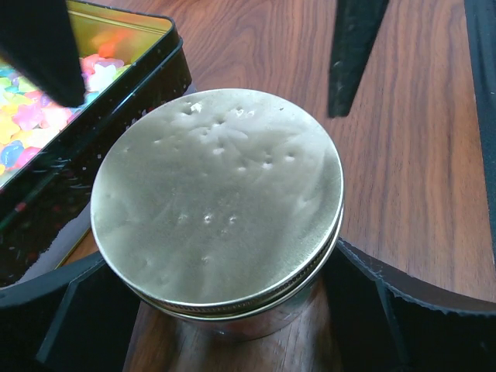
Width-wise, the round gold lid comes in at 76 mm.
